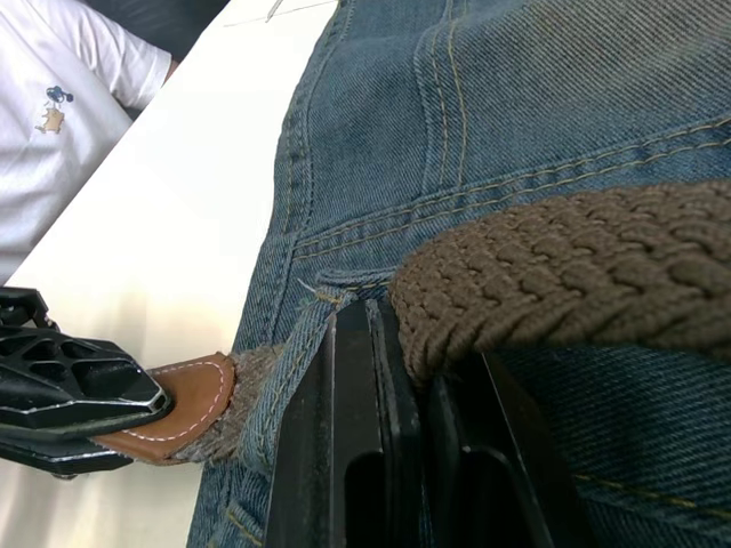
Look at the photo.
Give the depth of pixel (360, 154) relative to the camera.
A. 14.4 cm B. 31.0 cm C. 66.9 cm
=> A. 14.4 cm
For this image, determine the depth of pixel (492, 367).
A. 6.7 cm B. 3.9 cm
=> A. 6.7 cm
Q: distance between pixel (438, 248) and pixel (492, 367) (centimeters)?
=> 2.1 cm
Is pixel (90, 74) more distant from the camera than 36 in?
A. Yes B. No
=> B. No
